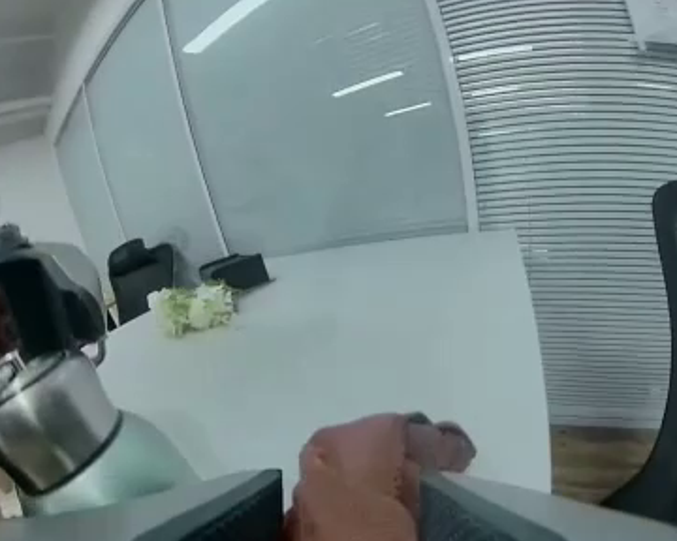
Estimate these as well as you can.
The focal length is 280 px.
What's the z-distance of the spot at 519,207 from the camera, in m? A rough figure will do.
0.76 meters

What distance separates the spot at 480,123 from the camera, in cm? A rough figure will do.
75 centimeters

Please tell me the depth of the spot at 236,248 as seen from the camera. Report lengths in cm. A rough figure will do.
135 centimeters

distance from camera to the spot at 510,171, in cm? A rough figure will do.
75 centimeters

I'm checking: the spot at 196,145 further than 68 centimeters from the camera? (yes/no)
yes

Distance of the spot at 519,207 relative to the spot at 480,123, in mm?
263 millimeters

